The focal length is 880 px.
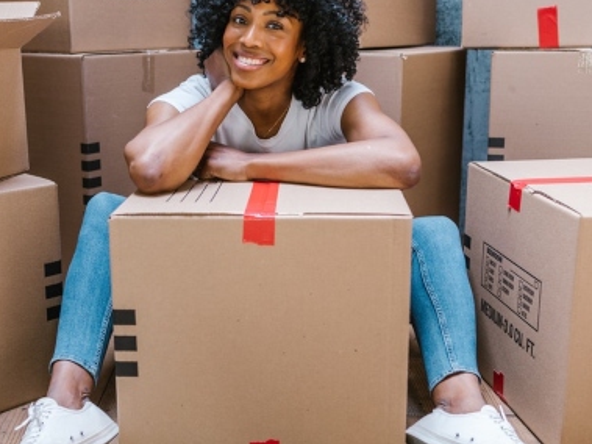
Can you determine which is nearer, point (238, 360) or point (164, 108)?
point (238, 360)

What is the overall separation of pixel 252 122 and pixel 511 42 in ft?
2.32

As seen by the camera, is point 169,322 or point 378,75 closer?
point 169,322

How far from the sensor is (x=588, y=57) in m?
1.88

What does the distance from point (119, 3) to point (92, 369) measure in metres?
0.96

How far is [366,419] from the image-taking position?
1.33m

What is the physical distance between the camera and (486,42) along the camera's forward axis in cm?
205

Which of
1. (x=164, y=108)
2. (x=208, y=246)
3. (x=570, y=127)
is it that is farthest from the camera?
(x=570, y=127)

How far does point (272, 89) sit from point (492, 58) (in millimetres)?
601

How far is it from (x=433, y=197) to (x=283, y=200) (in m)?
0.93

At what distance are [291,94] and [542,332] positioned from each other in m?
0.63

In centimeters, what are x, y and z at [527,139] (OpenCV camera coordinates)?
(51, -18, 195)

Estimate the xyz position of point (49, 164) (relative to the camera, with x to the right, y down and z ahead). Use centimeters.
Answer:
(-58, -13, 202)

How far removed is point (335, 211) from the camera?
1.24m

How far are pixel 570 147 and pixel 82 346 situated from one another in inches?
43.9

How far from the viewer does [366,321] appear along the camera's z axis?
1.28m

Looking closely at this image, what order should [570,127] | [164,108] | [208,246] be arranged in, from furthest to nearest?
[570,127]
[164,108]
[208,246]

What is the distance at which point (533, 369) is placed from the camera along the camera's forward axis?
145 cm

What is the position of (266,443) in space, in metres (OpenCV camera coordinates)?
(-0.05, 0.34, 1.34)

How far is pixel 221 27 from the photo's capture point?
1.67 meters

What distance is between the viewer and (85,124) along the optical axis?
6.35 feet

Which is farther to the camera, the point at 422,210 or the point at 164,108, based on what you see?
the point at 422,210

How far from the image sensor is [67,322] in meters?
1.45
